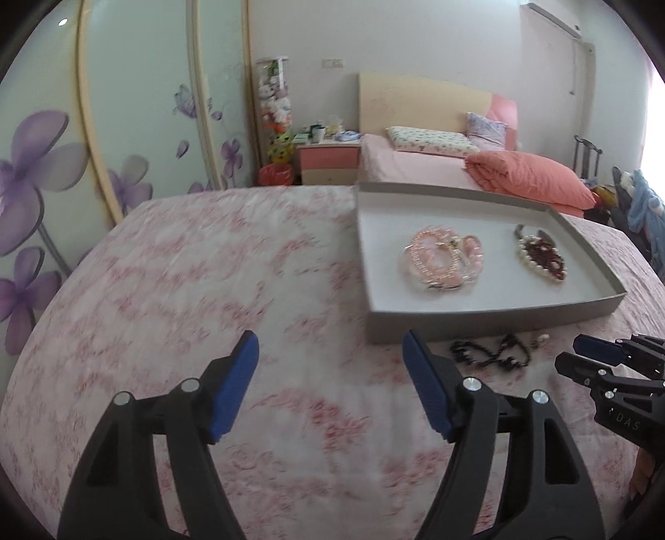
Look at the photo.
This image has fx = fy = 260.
[request] does the spot at pixel (x=506, y=167) sit closer to the lens than the spot at pixel (x=375, y=434) does
Answer yes or no.
[reply] no
[request] How far away does the spot at pixel (x=208, y=68) sit from the point where this was shot (centimetres)? No need to be exact. Say it as you would aloud.
[reply] ninety-nine centimetres
[request] How far away does the spot at pixel (x=468, y=371) sit from the point where this was shot (centimetres)? No need to be exact. Say it as you would aloud.
[reply] fifteen centimetres
[request] Along the viewing direction, how far away is the spot at pixel (x=214, y=80) (centimetres)? No need to be exact. Say it as you would aloud.
[reply] one hundred ten centimetres
